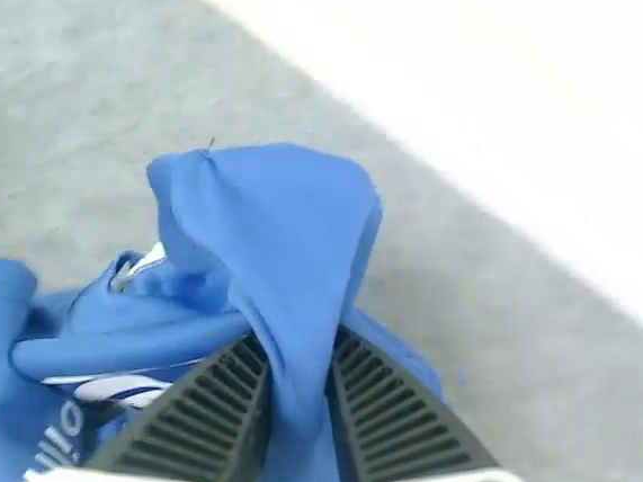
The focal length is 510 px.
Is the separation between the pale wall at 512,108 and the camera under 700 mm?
Yes.
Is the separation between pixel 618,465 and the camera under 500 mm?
Yes.
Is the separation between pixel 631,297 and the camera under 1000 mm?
Yes.
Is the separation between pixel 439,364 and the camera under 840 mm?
Yes.
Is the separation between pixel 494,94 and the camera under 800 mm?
Yes.
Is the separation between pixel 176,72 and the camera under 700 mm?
Yes.
